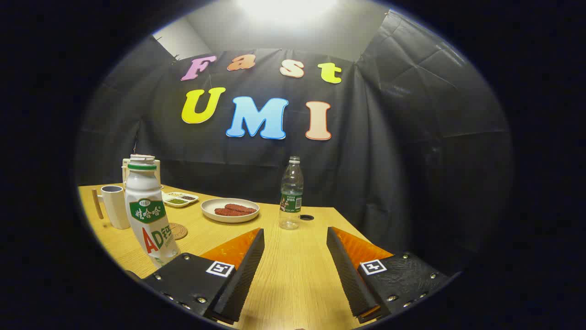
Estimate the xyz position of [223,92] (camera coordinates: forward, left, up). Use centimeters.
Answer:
(81.5, 50.4, 62.4)

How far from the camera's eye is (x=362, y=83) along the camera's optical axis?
33.90 inches

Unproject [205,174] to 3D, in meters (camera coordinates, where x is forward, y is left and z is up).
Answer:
(0.830, 0.574, -0.028)

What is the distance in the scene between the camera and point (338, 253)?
104 mm

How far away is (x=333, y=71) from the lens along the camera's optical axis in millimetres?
875

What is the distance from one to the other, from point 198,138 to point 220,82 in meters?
0.51

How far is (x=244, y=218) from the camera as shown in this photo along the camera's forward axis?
405 mm

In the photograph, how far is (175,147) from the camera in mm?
800

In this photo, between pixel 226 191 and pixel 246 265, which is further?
pixel 226 191

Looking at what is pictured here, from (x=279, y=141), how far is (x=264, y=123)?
0.513 feet

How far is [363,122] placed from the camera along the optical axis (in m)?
0.85

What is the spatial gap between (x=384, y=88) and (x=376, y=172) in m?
0.64

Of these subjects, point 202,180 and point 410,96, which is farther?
point 202,180

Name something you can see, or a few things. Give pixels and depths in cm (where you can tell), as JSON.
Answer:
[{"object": "round cork coaster", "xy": [177, 231], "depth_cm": 26.8}, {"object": "wooden tabletop", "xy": [293, 275], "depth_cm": 20.2}, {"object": "white cup", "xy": [114, 206]}, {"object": "white plate", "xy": [230, 210], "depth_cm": 47.8}, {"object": "small divided dish", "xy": [181, 199], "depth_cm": 48.5}, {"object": "clear plastic water bottle", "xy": [291, 195]}]

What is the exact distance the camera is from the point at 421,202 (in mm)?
538

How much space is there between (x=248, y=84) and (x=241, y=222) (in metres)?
0.96

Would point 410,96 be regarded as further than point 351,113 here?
No

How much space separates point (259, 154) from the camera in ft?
2.80
